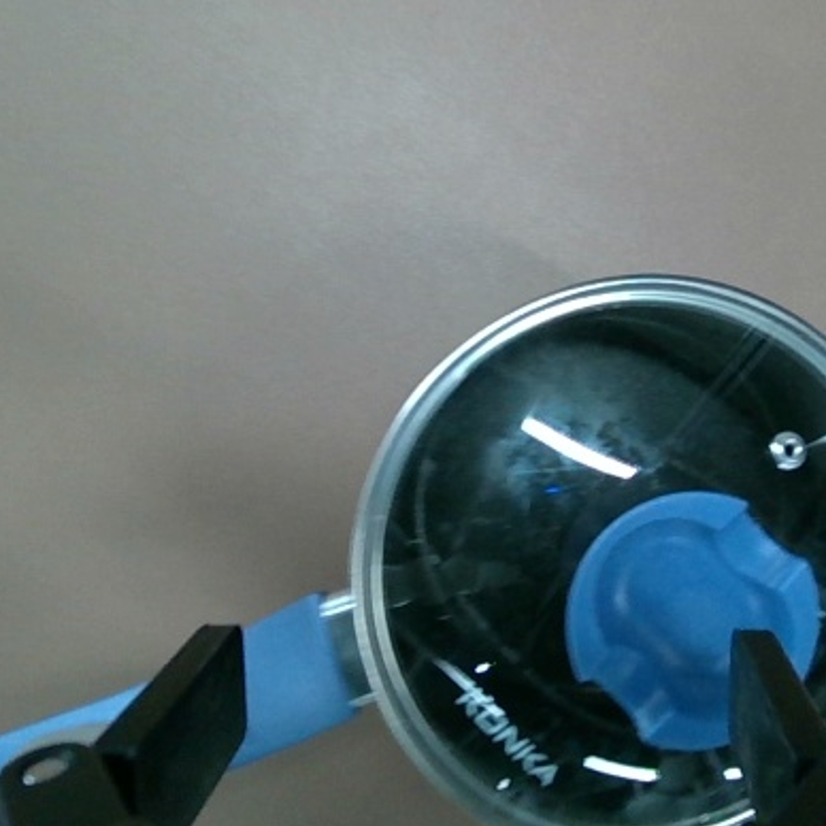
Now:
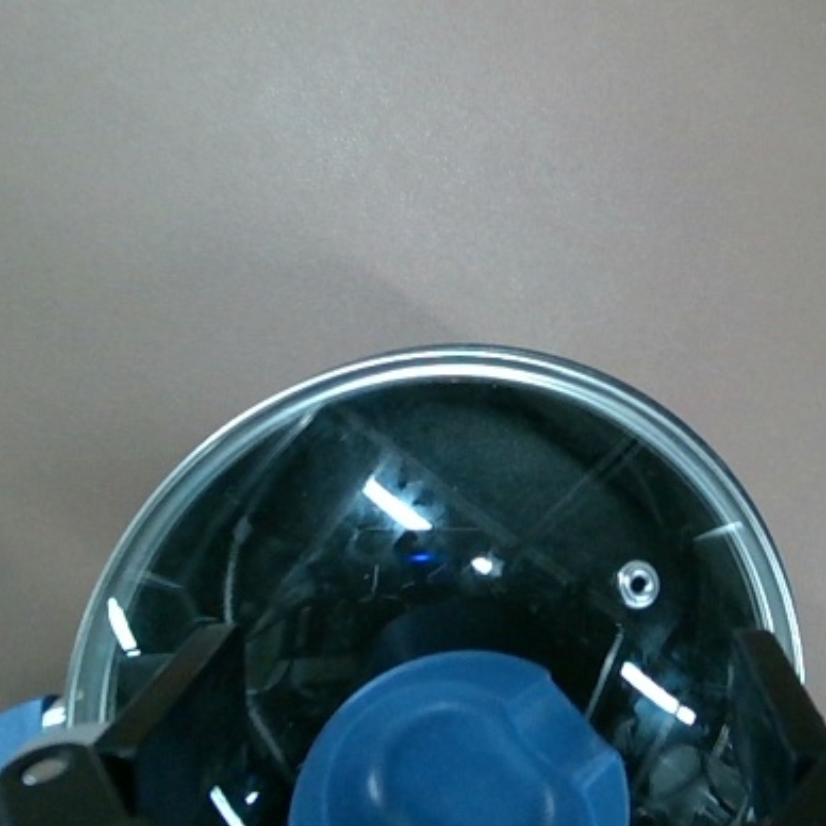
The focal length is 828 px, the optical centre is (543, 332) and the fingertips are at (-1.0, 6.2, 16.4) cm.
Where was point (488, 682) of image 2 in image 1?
[696, 517]
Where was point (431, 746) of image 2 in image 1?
[659, 569]
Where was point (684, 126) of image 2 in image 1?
[758, 85]
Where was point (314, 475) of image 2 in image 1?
[502, 406]
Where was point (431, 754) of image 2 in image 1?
[660, 575]
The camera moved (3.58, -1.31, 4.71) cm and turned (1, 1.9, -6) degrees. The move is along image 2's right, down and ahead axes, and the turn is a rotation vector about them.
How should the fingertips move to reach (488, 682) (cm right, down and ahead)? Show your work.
Match in image 1: (696, 517)
Lens distortion: small
With the camera's turn undone = (696, 517) rotated by (-1, -1.9, 6) degrees = (648, 545)
Shift in x = 648 − 488 = 160 px
Pixels from centre = 648 − 543 = 105 px
Depth = (focal length × move right − pixels from centre × move ahead) ÷ shift = (828 × 3.58 − 105 × 4.71) ÷ 160 = (2964.24 − 494.55) ÷ 160 = 2469.69 ÷ 160 = 15.4 cm
Right of the camera = (x − centre x) × depth ÷ focal length = (488 − 543) × 15.4 ÷ 828 = -1.0 cm
Down from the camera = (y − centre y) × depth ÷ focal length = (682 − 332) × 15.4 ÷ 828 = 6.5 cm
Offset = (right, down, depth) − fingertips = (-1.0, 6.5, 15.4) − (-1.0, 6.2, 16.4) = (0.0, 0.3, -1.0) cm
Between the fingers? yes
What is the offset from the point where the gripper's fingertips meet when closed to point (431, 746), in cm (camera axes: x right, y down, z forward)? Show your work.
Match in image 1: (659, 569)
Lens distortion: small
With the camera's turn undone = (659, 569) rotated by (-1, -1.9, 6) degrees = (606, 593)
Shift in x = 606 − 431 = 175 px
Pixels from centre = 606 − 543 = 63 px
Depth = (focal length × move right − pixels from centre × move ahead) ÷ shift = (828 × 3.58 − 63 × 4.71) ÷ 175 = (2964.24 − 296.73) ÷ 175 = 2667.51 ÷ 175 = 15.2 cm
Right of the camera = (x − centre x) × depth ÷ focal length = (431 − 543) × 15.2 ÷ 828 = -2.1 cm
Down from the camera = (y − centre y) × depth ÷ focal length = (746 − 332) × 15.2 ÷ 828 = 7.6 cm
Offset = (right, down, depth) − fingertips = (-2.1, 7.6, 15.2) − (-1.0, 6.2, 16.4) = (-1.1, 1.4, -1.2) cm
Between the fingers? maybe
